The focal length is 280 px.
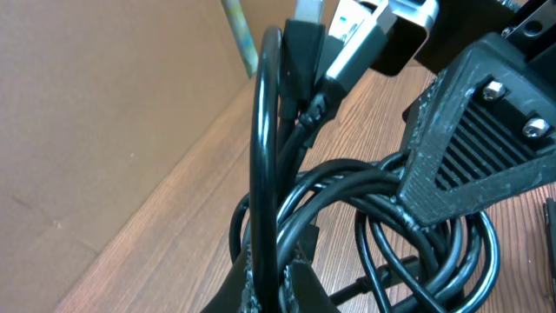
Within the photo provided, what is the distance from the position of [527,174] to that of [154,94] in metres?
0.70

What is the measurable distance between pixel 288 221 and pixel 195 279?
0.48 m

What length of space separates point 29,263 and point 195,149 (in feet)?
1.33

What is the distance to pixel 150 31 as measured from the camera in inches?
25.15

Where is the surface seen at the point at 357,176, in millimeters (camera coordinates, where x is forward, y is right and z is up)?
(105, 29, -7)

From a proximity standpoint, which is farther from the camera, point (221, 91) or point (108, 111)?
point (221, 91)

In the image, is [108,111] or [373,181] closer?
[373,181]

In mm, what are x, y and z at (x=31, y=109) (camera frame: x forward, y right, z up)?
(474, -420, 80)

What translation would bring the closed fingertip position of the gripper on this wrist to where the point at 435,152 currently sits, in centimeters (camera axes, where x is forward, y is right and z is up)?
(1.3, 6.2, 3.5)

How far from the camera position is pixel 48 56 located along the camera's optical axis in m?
0.48

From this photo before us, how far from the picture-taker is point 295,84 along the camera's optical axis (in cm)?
11.3

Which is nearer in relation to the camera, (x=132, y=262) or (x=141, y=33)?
(x=132, y=262)

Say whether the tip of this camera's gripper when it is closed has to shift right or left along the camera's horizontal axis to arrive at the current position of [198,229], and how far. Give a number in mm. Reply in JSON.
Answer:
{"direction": "left", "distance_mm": 163}

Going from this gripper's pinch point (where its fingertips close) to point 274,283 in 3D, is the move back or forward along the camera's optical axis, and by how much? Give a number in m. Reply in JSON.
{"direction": "back", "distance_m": 0.024}

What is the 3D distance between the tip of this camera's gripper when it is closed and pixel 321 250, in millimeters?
401

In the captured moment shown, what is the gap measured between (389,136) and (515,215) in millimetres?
258

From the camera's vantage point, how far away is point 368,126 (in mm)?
650

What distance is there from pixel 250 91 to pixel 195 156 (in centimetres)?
29.5

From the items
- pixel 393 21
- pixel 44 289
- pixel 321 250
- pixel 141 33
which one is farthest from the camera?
pixel 141 33

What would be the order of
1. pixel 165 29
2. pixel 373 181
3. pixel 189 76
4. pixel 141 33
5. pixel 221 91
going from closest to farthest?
pixel 373 181
pixel 141 33
pixel 165 29
pixel 189 76
pixel 221 91

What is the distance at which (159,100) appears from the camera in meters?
0.68

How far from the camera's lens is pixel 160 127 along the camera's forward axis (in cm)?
69.3

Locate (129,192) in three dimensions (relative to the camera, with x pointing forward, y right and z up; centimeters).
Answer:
(64.4, -34.4, -8.2)

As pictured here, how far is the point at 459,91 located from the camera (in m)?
0.11

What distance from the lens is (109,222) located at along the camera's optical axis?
61.3 cm

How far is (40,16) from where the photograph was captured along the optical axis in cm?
46.7

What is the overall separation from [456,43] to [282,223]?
144 mm
